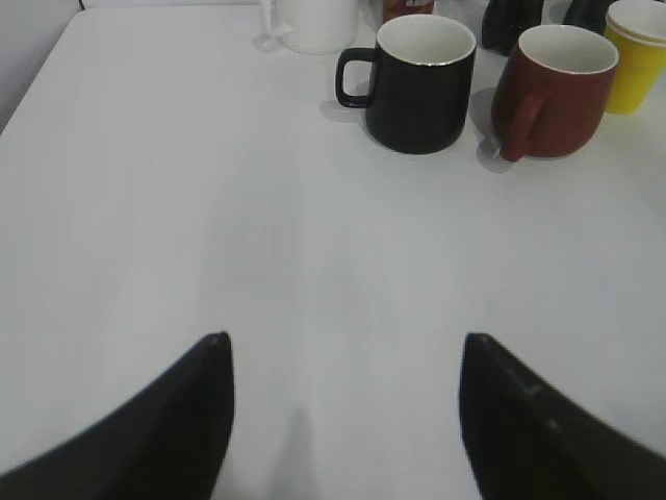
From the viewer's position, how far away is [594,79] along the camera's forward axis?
38.9 centimetres

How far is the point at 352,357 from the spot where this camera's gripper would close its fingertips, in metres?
0.197

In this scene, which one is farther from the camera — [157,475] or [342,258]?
[342,258]

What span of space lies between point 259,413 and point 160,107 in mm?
319

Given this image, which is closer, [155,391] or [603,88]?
[155,391]

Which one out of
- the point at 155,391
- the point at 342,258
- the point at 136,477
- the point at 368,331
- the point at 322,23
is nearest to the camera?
the point at 136,477

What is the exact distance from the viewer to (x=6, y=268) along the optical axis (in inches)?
14.07

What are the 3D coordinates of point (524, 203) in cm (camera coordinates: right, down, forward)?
(15.1, -2.3, 40.3)

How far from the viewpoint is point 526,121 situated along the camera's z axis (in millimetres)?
396

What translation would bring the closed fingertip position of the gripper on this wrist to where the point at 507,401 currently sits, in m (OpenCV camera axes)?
(0.028, -0.006, -0.030)

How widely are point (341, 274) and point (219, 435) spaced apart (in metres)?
0.249

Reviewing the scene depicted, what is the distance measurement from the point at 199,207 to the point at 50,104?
212 mm

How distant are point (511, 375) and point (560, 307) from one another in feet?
0.885

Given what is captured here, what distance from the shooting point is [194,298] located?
0.341 meters

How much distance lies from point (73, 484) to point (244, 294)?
28.2 centimetres

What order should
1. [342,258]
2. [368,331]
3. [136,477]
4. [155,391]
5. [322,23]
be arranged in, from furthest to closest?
1. [322,23]
2. [342,258]
3. [368,331]
4. [155,391]
5. [136,477]

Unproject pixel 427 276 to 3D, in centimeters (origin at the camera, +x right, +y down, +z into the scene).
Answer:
(6.5, 3.0, 35.4)

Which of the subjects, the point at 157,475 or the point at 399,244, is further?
the point at 399,244

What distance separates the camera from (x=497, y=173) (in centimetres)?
42.8

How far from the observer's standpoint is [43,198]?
0.403 metres

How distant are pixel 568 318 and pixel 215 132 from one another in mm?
322

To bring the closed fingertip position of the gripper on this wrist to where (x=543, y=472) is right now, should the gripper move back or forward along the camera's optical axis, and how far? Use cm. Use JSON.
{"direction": "back", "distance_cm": 4.5}

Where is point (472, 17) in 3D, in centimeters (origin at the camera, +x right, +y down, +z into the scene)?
(16.8, -25.9, 62.0)

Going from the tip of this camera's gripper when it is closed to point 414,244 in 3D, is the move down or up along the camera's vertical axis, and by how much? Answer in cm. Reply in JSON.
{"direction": "up", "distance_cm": 2.7}

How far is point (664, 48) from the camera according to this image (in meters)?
0.434

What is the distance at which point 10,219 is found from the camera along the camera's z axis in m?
0.388

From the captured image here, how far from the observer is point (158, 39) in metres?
0.576
